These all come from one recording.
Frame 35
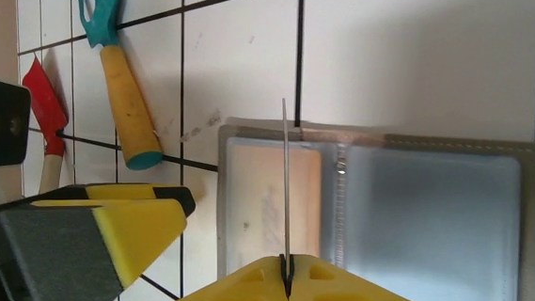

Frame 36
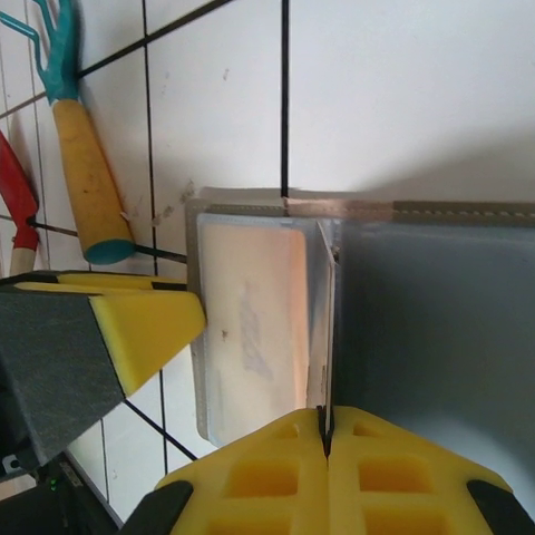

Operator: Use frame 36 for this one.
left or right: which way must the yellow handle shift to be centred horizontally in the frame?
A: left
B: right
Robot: B
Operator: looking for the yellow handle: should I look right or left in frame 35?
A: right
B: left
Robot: B
